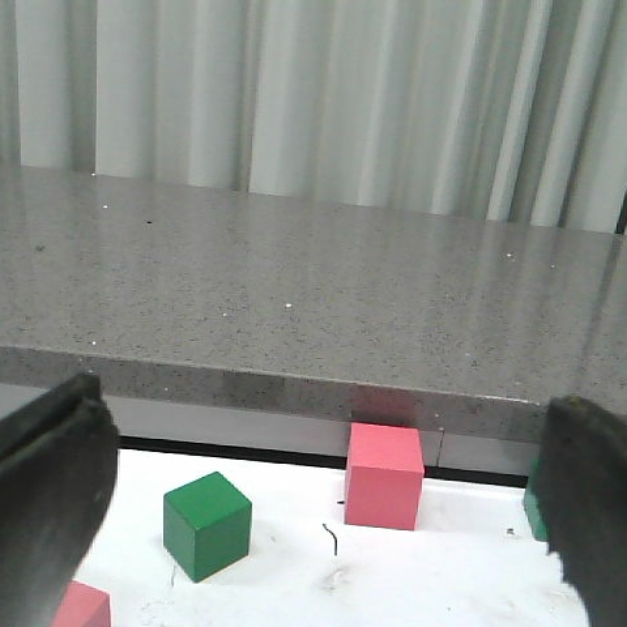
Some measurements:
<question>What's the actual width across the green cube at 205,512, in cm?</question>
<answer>I'd put it at 7.4 cm.</answer>
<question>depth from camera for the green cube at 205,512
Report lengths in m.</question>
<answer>0.463 m, roughly.</answer>
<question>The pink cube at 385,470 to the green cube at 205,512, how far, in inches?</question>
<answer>It's about 5.6 in.</answer>
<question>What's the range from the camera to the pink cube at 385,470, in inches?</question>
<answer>About 20.2 in from the camera.</answer>
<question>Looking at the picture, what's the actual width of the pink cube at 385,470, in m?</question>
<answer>It measures about 0.060 m.</answer>
